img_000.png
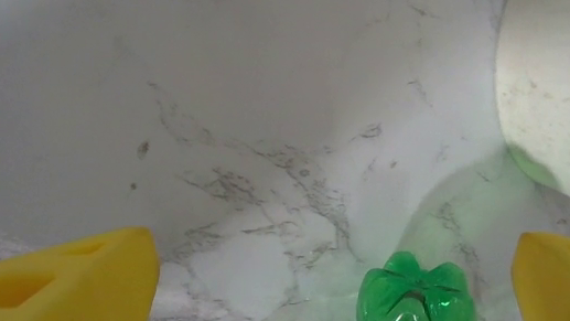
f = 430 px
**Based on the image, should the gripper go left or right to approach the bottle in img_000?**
right

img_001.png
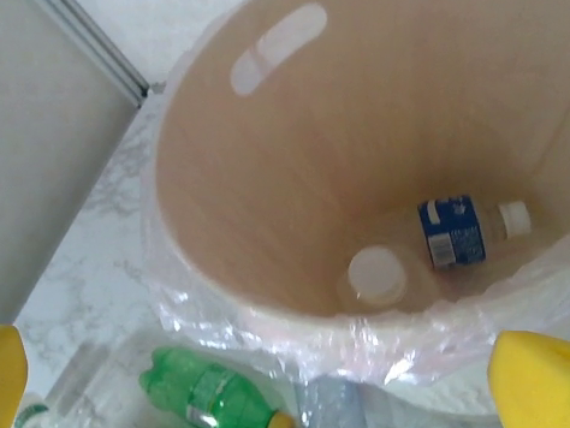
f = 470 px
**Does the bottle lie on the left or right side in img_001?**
left

